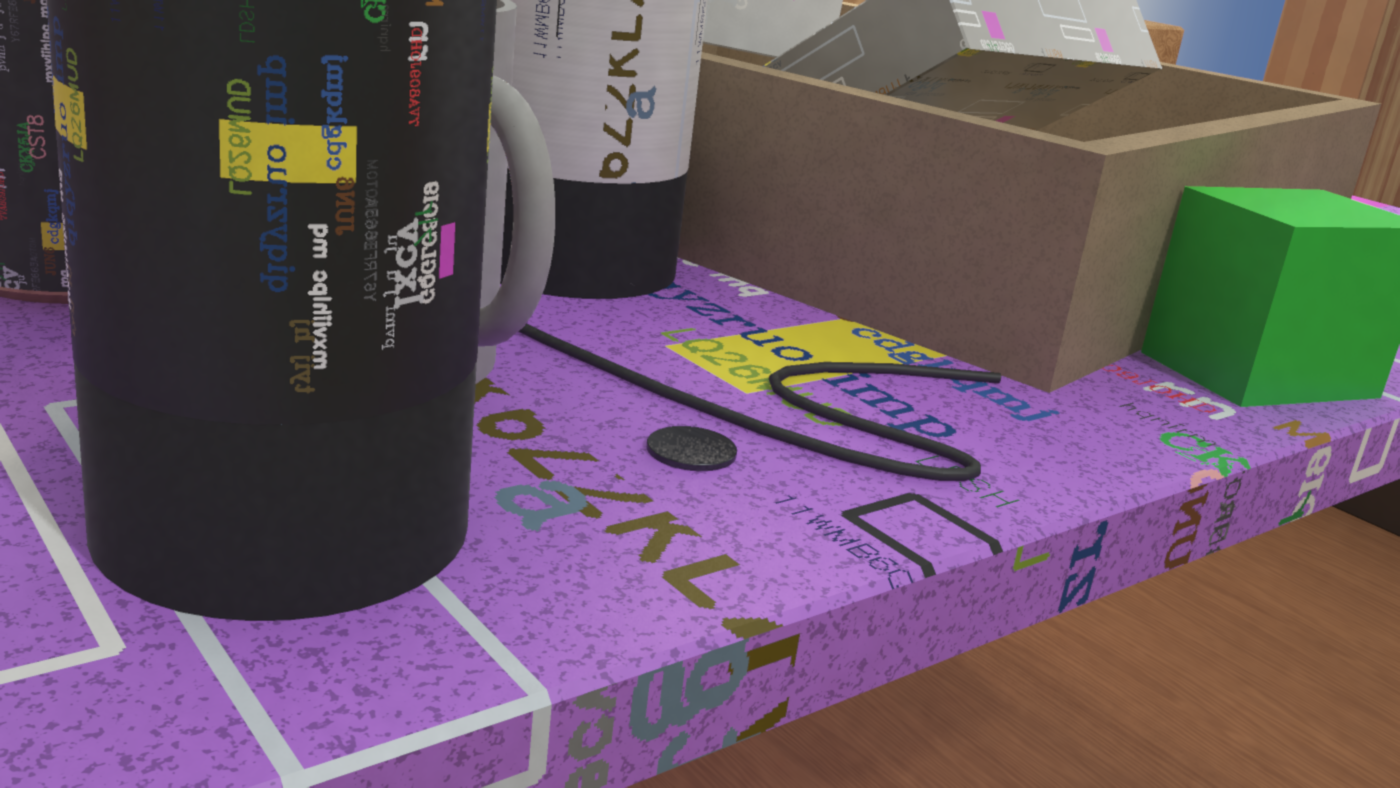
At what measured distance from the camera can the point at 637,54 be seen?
403 millimetres

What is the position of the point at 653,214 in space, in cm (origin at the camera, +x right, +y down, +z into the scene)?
(-1.6, -6.0, 43.0)

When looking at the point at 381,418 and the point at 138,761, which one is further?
the point at 381,418

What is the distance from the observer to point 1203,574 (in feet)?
5.474

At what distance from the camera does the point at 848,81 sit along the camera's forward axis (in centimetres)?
47.8

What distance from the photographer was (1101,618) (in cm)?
153.2

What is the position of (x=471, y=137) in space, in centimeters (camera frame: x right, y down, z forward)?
(-4.1, -4.6, 23.0)

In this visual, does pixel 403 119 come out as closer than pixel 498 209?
Yes

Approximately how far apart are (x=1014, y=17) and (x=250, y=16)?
35.0 centimetres

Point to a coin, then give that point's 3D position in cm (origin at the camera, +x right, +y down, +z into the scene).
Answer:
(691, 448), at (-0.2, 1.4, 32.4)

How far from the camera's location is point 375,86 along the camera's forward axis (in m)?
0.207

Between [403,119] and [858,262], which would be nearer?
[403,119]

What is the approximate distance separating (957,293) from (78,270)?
0.270m

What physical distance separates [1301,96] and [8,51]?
534mm

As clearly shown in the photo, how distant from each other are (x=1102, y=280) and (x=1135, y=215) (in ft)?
0.078

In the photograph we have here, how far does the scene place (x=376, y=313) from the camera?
222mm

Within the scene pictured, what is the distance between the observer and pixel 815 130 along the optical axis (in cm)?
43.4

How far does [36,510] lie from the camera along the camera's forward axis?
263 mm
